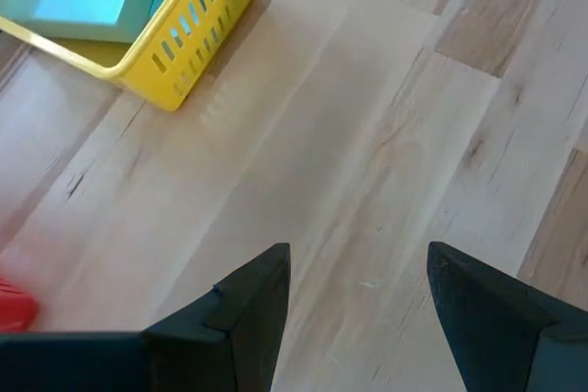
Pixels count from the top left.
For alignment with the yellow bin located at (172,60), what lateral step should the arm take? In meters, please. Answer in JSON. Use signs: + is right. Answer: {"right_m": -0.083}
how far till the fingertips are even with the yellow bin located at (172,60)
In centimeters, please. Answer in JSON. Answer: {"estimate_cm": 7.6}
